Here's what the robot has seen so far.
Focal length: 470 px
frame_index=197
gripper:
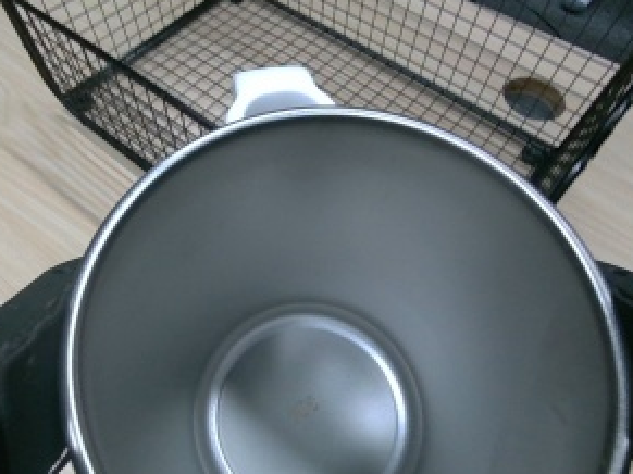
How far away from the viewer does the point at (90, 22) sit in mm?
402 mm

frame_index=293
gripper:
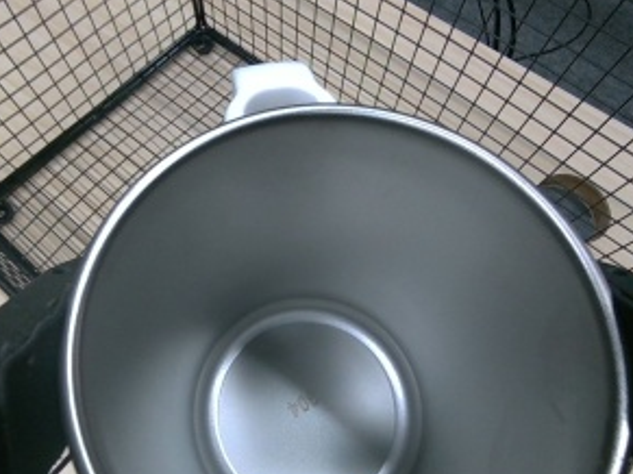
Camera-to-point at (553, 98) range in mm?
347 mm

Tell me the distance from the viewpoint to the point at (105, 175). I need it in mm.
292 mm

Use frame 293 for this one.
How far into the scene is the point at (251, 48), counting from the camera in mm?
343 mm

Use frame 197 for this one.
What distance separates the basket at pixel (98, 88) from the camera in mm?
371 mm

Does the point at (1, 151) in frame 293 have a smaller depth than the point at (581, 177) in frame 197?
yes

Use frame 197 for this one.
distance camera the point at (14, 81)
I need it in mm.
371 mm

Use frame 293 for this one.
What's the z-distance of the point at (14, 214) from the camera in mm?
280 mm

